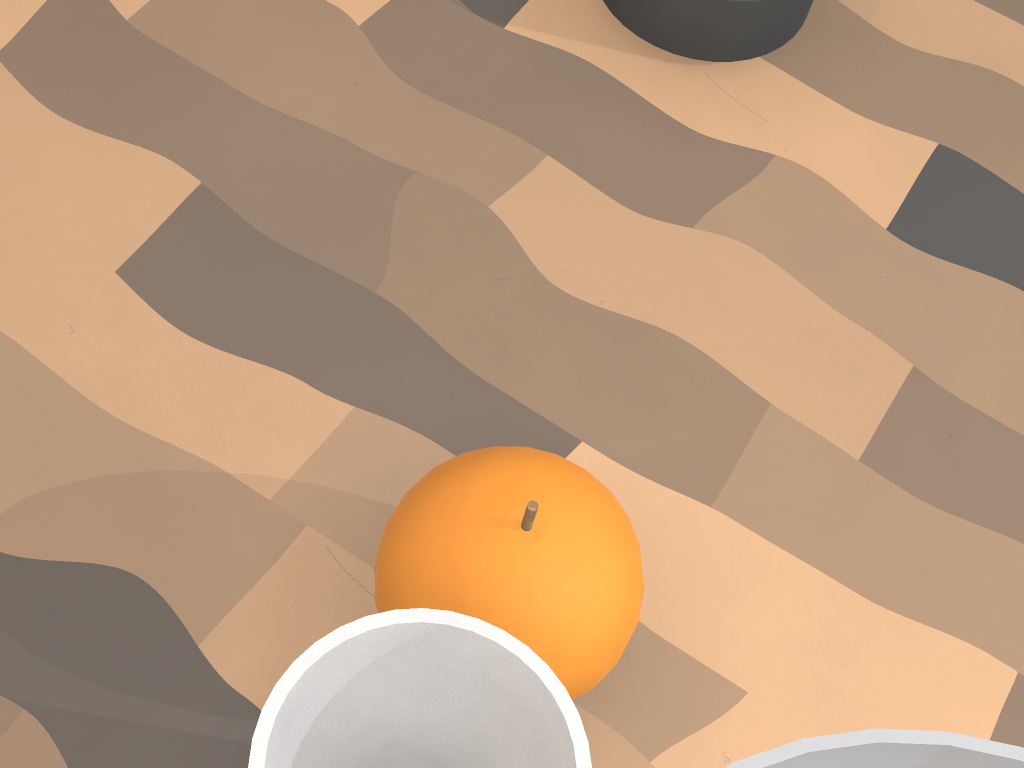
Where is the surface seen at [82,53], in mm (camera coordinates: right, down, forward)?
(-130, -100, 472)

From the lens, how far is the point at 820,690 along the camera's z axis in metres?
0.40

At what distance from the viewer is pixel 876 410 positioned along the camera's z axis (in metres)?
0.44

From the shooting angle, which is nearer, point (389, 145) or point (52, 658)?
point (52, 658)

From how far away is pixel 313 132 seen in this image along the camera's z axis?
1.536 ft

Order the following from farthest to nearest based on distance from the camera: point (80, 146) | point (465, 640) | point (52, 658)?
point (80, 146)
point (52, 658)
point (465, 640)

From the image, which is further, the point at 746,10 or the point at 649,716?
the point at 746,10

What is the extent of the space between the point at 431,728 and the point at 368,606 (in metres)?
0.06

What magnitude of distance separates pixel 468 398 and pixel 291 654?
8.8cm

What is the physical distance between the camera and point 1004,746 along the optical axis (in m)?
0.33

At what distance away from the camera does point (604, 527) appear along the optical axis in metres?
0.35

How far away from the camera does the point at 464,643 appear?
0.32m

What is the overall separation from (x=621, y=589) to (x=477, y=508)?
3.7cm

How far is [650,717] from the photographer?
1.271ft

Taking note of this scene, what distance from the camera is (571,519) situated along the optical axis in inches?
13.71

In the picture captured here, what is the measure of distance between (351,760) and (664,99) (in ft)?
0.79

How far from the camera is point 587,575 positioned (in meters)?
0.34

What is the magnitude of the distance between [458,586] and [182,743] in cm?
8.3

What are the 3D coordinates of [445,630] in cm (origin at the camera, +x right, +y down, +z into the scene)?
(-1.3, 4.9, 31.2)

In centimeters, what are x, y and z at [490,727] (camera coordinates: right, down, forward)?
(-0.5, 7.4, 33.3)

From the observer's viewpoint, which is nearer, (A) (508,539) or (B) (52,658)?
(A) (508,539)

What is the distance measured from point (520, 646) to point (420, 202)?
186 millimetres

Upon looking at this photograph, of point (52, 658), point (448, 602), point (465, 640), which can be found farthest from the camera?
point (52, 658)
